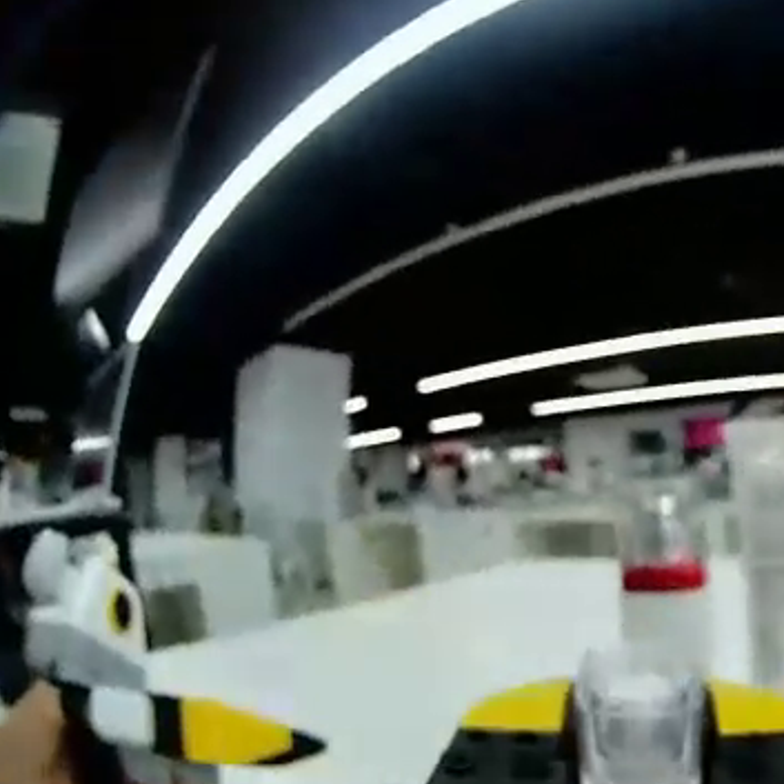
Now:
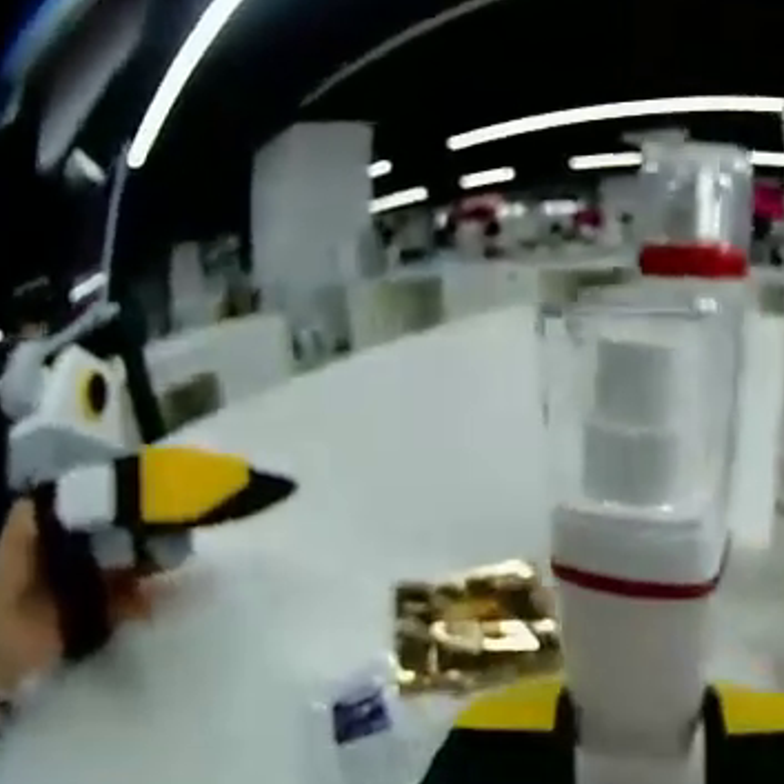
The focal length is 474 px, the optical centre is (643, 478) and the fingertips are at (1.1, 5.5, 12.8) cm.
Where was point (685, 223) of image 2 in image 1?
[654, 547]
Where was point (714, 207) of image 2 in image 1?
[676, 532]
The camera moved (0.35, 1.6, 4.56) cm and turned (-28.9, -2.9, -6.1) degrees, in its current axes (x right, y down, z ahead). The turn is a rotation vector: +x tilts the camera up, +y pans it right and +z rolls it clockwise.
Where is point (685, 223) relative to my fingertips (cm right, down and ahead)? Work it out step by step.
Match in image 1: (654, 547)
Lens distortion: too large to triangulate
Estimated depth ≈ 14.3 cm
Right of the camera ≈ 1.4 cm
Down from the camera ≈ -8.6 cm
From the fingertips = (right, down, depth) - fingertips = (1.4, -8.6, 14.3) - (1.1, 5.5, 12.8) = (0.3, -14.1, 1.5) cm
Would closing now pinch that exact spot? no
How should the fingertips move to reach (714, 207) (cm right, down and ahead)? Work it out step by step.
Match in image 1: (676, 532)
Lens distortion: too large to triangulate
Estimated depth ≈ 13.6 cm
Right of the camera ≈ 2.3 cm
Down from the camera ≈ -8.9 cm
From the fingertips = (right, down, depth) - fingertips = (2.3, -8.9, 13.6) - (1.1, 5.5, 12.8) = (1.2, -14.4, 0.8) cm
Would closing now pinch that exact spot? no
